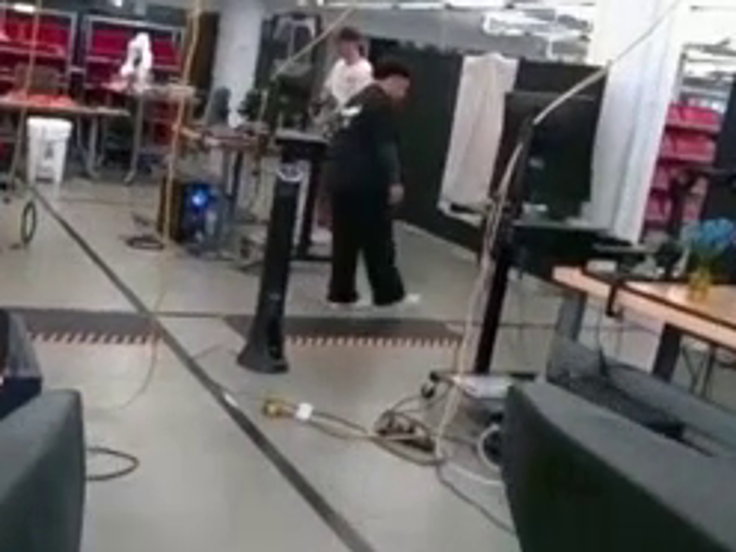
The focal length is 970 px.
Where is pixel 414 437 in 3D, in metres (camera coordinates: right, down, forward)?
(0.169, 0.671, 4.121)

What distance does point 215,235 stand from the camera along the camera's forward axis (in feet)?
20.204

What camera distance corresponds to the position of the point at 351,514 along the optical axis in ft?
11.060

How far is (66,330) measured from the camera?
4.648m

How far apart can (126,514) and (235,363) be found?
1.691 m

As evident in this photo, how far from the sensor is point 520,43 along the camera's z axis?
223.53 inches

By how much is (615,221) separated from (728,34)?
1283mm

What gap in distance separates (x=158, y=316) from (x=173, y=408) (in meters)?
1.119

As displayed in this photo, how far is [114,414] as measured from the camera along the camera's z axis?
3.829m

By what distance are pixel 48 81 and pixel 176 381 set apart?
2.036 metres

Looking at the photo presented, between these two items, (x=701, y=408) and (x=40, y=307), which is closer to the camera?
(x=701, y=408)

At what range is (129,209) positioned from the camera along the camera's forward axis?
6185 millimetres

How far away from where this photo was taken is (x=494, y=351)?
494.6 cm

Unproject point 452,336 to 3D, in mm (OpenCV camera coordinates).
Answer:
(446, 344, 5673)

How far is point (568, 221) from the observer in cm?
428.1

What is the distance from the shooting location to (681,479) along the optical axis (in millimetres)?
85

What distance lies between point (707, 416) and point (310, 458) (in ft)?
4.583

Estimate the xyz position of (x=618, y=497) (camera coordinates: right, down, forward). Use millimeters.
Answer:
(20, 19, 86)

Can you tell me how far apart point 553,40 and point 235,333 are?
2.421 m
